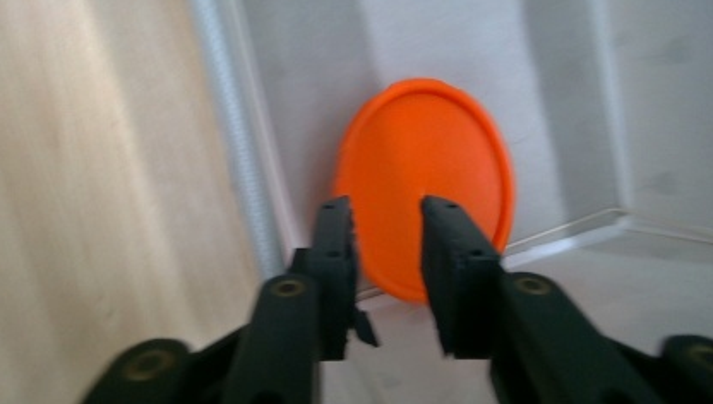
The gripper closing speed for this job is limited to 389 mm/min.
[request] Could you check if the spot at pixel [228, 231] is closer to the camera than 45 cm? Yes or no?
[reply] Yes.
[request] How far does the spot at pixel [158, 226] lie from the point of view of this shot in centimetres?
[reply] 25.7 cm.
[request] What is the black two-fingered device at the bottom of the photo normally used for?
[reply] It is normally used for grasping and holding objects.
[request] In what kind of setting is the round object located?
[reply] It lies inside a grey container beside a light wood-coloured surface.
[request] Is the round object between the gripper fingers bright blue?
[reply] No, it is orange.
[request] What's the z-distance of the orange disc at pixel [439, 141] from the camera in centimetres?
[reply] 25.0 cm.
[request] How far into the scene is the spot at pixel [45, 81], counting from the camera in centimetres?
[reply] 23.9 cm.
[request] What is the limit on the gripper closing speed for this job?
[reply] 389 mm/min
